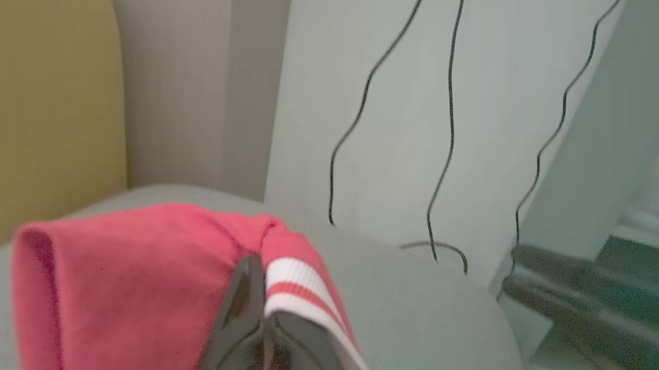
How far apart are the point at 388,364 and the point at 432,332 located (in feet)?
0.250

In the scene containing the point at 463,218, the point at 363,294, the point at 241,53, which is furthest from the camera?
the point at 463,218

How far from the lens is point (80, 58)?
48.7cm

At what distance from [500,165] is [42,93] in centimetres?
70.0

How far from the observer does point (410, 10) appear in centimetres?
68.1

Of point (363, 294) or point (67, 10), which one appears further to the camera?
point (67, 10)

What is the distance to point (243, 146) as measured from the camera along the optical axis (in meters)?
0.697

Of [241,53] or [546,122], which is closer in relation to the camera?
[241,53]

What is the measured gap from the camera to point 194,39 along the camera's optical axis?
578mm

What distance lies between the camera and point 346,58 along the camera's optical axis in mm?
731

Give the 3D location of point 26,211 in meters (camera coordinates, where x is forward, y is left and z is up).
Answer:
(0.445, 0.384, -0.030)

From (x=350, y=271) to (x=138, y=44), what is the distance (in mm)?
469

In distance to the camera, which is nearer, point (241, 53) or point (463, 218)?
point (241, 53)

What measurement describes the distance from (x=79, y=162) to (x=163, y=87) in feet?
0.573

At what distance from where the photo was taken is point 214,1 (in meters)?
0.559

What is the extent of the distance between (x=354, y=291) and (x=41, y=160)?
1.374ft

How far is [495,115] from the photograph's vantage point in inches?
27.88

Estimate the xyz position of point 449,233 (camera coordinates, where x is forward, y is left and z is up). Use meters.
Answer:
(0.788, -0.226, -0.096)

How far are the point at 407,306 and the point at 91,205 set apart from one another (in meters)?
0.445

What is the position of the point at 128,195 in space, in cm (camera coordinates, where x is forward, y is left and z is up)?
(54.3, 29.4, -1.3)

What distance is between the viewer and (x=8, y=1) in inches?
15.08

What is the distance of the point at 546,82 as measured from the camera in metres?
0.680

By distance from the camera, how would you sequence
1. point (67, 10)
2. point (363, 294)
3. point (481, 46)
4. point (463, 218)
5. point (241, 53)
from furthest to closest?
point (463, 218) → point (481, 46) → point (241, 53) → point (67, 10) → point (363, 294)
